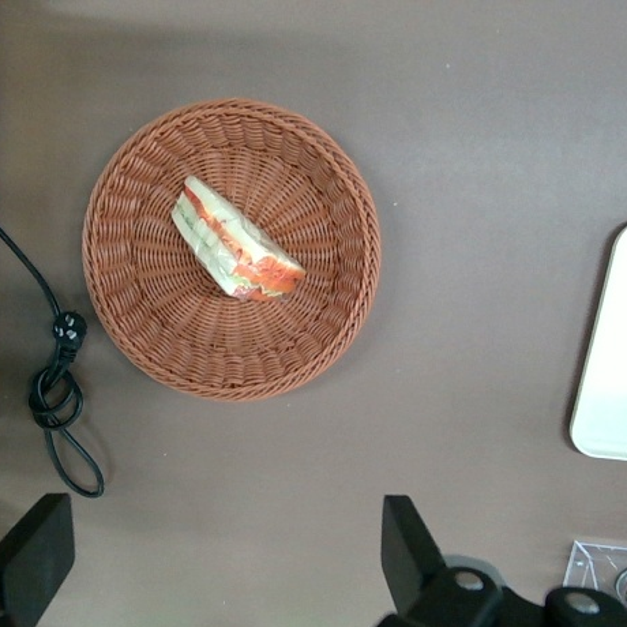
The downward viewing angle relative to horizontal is 79 degrees.
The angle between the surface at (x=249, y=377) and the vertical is 30 degrees.
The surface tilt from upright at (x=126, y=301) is 33 degrees.
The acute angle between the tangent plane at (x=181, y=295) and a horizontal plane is 2 degrees.
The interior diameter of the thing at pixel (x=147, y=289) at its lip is 0.27 m.
